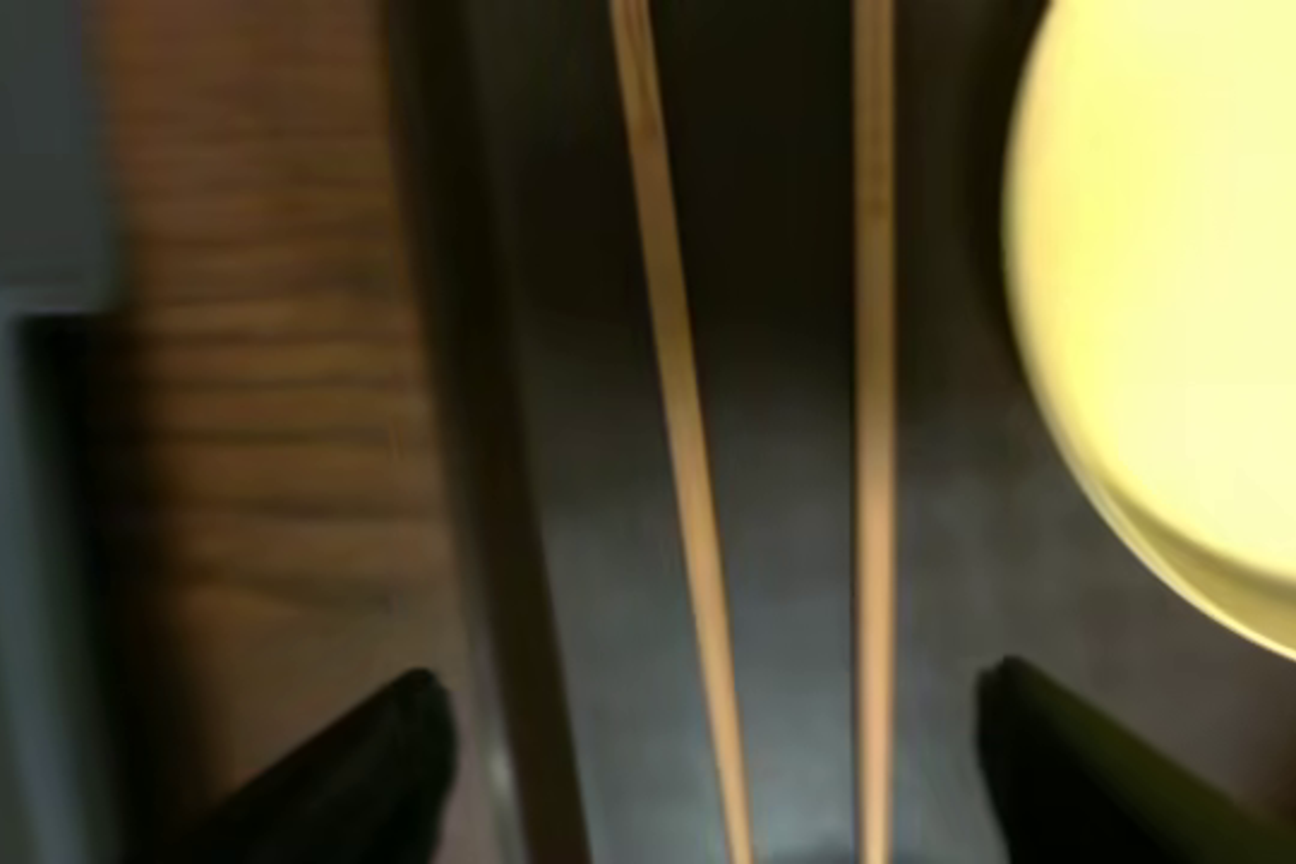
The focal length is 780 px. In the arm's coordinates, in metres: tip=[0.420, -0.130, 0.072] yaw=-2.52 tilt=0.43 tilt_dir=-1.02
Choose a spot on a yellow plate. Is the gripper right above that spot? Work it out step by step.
Yellow plate: pixel (1273, 313)
Spot straight below the gripper: (685, 574)
Gap right in the picture ≈ 0.129 m
Gap up in the picture ≈ 0.059 m
Picture right, in the arm's axes = (cos(yaw), sin(yaw)) = (cos(-2.52), sin(-2.52)) = (-0.813, -0.582)
Picture up, in the arm's axes = (-sin(yaw), cos(yaw)) = (0.582, -0.813)
Move = gap right × picture right + gap up × picture up = 0.129 × (-0.813, -0.582) + 0.059 × (0.582, -0.813) = (-0.071, -0.123) m
Goal = tip + move = (0.420, -0.130) + (-0.071, -0.123) = (0.349, -0.253) m
Distance to move = √((-0.071)² + (-0.123)²) = 0.142 m
Lined up (within 0.02 m)? 0.142 ≥ 0.02, so no
